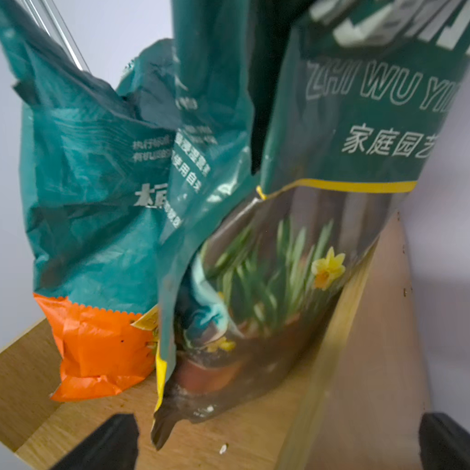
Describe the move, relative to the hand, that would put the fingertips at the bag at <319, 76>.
Estimate: 0.011 metres right, 0.091 metres up and 0.035 metres forward.

